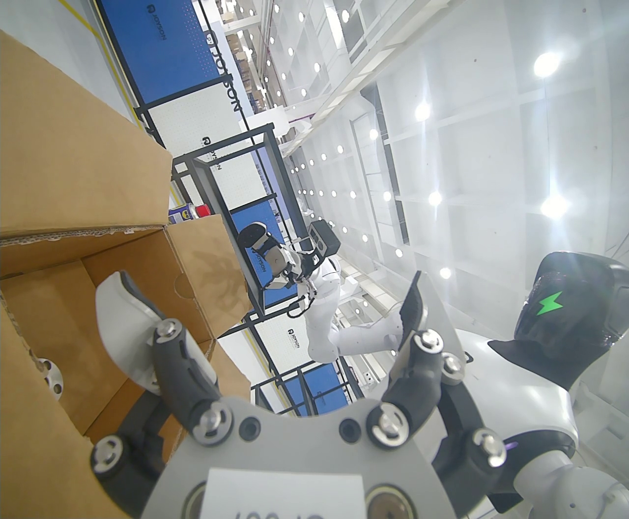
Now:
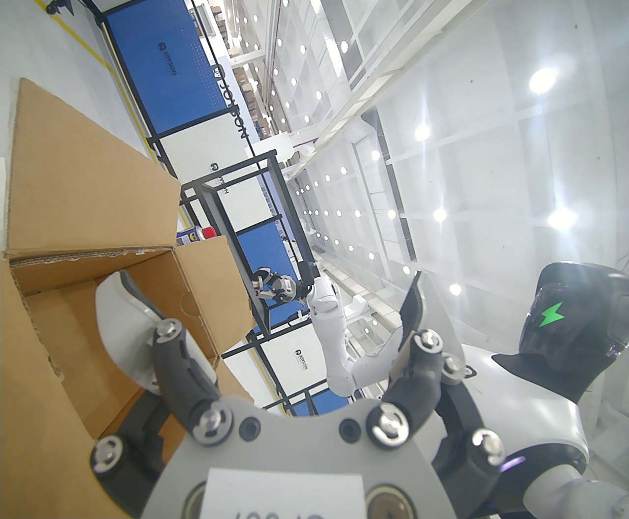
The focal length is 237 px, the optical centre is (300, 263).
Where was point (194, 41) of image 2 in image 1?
[186, 3]
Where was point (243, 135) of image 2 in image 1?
[236, 108]
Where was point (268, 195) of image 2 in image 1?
[263, 173]
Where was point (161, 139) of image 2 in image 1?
[149, 110]
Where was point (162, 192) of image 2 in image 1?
[153, 166]
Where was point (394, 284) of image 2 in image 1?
[386, 267]
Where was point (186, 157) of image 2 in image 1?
[176, 129]
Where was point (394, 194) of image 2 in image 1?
[391, 176]
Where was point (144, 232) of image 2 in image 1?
[133, 209]
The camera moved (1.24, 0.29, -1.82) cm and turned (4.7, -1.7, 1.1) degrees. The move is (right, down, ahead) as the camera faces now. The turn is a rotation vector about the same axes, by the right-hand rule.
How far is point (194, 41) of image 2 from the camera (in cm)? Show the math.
Match in image 1: (186, 3)
Lens distortion: too large to triangulate
Depth ≈ 245.4 cm
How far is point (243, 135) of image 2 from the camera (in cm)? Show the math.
Match in image 1: (236, 108)
Lens distortion: small
Without the rotation = (236, 108) rotated by (-4.7, 1.7, -1.1) degrees = (244, 137)
Disparity in y = 137 − 135 = 2 px, too small to triangulate
Depth ≈ 283.3 cm
